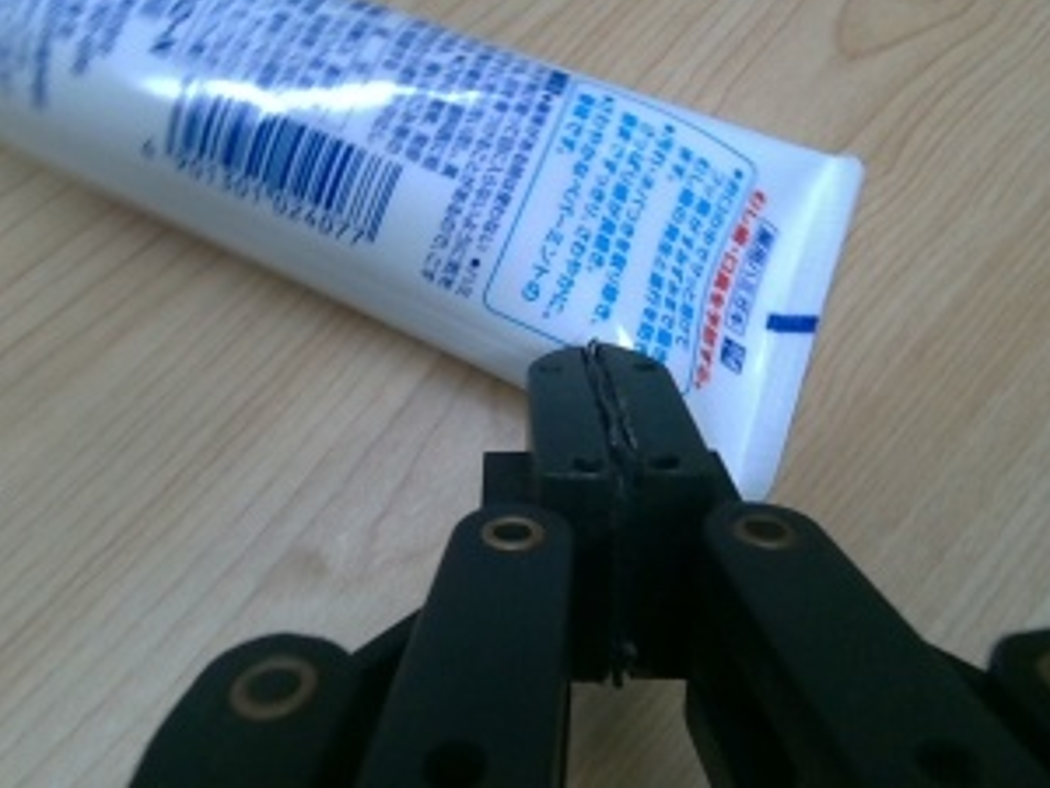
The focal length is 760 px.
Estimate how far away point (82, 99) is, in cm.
10.8
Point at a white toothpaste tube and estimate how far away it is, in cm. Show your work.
Location: (530, 211)
Edge pixels: (273, 266), (360, 0)
Apparent size = √((360 − 273)² + (266 − 0)²) = 280 px
True size ≈ 4.1 cm
Distance = focal length × true size ÷ apparent size = 760 × 4.1 ÷ 280 = 11.1 cm
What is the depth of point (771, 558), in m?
0.07
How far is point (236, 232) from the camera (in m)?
0.11
